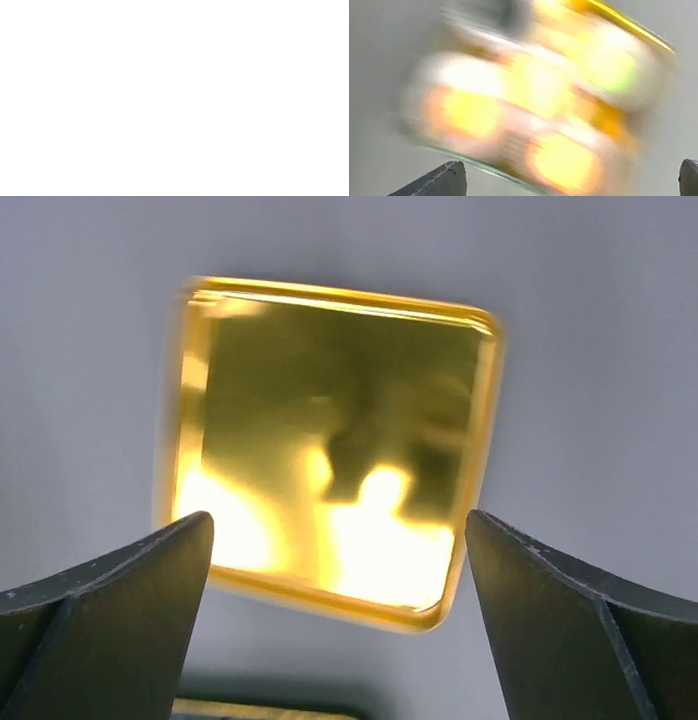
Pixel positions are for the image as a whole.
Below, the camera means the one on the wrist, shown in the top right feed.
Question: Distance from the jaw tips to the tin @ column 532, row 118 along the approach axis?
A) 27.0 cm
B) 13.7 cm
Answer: B

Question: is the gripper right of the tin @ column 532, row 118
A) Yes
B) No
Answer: A

